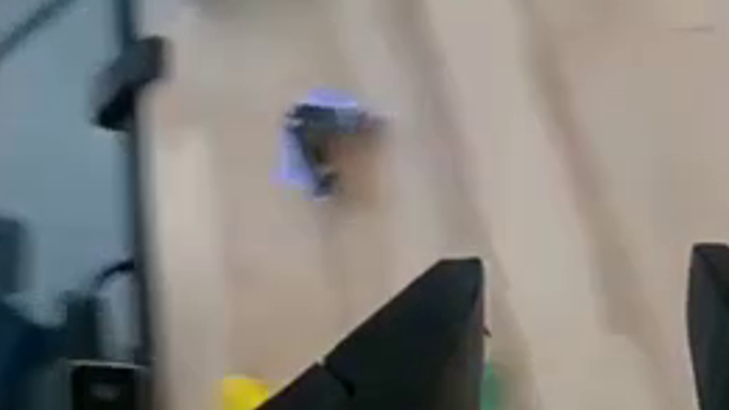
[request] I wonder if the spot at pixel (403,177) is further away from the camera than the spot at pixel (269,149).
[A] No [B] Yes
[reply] [A]
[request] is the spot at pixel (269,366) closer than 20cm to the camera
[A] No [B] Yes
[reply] [A]
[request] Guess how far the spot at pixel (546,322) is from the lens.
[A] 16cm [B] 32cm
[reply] [B]
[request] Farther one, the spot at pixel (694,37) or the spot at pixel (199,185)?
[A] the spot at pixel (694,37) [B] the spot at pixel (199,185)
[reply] [B]
